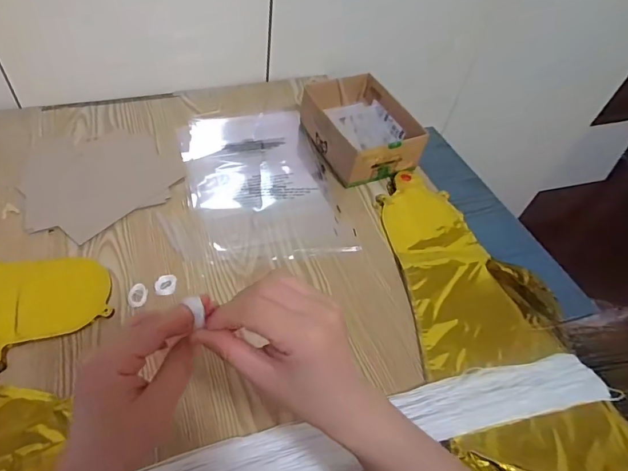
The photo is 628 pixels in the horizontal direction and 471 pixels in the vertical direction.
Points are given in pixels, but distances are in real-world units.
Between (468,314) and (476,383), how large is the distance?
0.093 metres

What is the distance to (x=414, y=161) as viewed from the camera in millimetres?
675

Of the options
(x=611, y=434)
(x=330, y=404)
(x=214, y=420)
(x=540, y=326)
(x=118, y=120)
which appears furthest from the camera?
(x=118, y=120)

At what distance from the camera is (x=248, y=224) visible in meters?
0.579

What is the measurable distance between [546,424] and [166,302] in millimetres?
425

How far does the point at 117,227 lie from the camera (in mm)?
545

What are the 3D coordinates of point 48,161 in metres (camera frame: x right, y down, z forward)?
(-0.419, -0.118, 0.601)

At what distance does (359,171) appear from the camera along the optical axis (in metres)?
0.627

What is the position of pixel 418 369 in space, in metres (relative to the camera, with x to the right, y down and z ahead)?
(0.113, 0.150, 0.482)

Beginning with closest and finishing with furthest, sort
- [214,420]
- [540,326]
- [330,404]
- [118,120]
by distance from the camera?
[330,404], [214,420], [540,326], [118,120]

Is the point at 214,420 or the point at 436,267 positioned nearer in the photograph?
the point at 214,420

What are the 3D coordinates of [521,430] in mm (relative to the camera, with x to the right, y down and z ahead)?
(205, 197, 453)

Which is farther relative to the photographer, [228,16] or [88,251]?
[228,16]

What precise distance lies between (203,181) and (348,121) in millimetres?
269

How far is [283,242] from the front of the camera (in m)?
0.573

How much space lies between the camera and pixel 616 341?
84.3 centimetres

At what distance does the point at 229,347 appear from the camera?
0.242 m

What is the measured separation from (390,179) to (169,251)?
1.174 feet

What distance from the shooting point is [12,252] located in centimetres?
49.4

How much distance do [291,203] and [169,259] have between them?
0.649ft

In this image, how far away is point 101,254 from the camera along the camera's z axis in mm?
512

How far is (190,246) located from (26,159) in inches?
12.82
